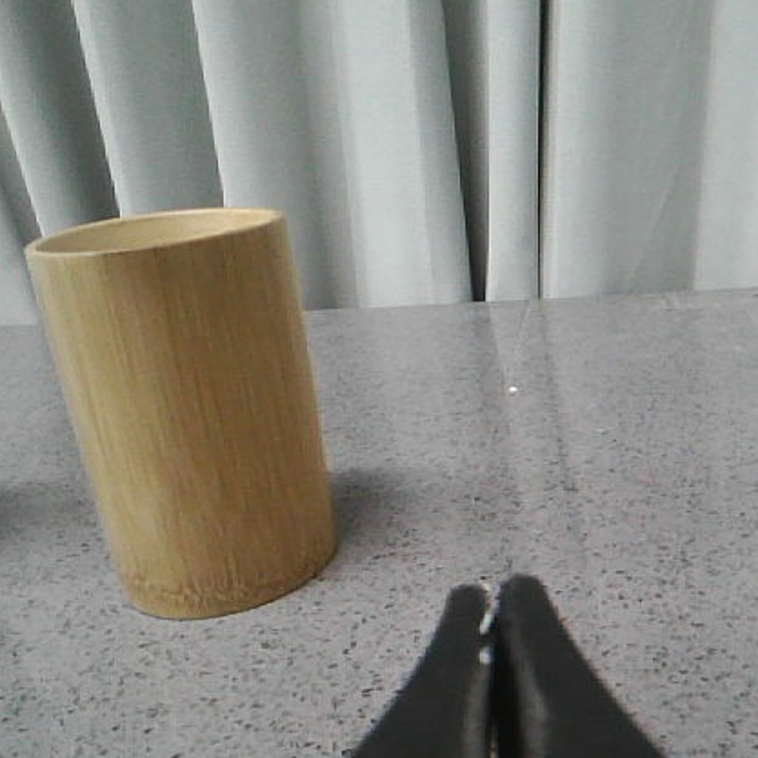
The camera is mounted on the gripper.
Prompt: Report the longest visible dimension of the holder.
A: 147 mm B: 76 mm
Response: A

